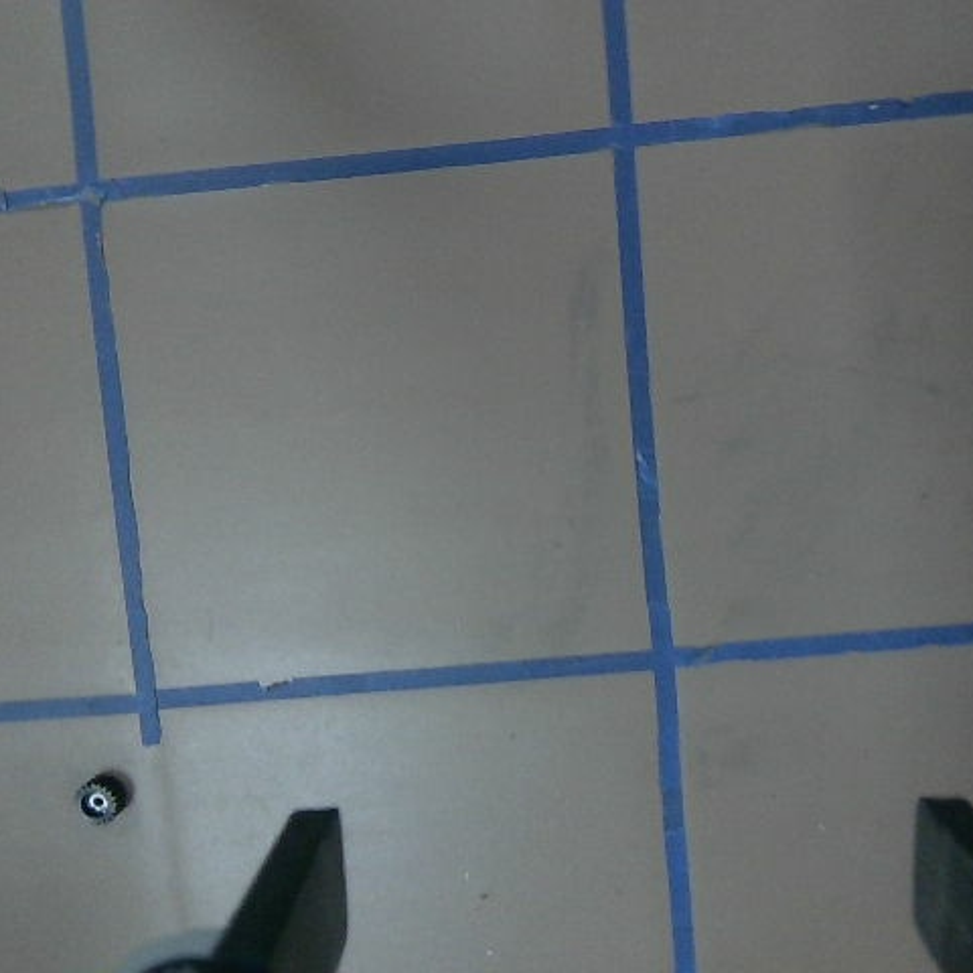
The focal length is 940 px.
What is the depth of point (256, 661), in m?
0.445
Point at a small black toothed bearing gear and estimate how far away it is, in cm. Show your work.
Pixel: (106, 795)
Edges: (86, 814), (121, 779)
Span in the image = √((121 − 86)² + (814 − 779)²) = 49 px
Real span ≈ 2.3 cm
Distance from the camera = focal length × real span / span in the image = 940 × 2.3 / 49 = 44.1 cm
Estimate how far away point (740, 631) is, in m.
0.436
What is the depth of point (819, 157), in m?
0.415
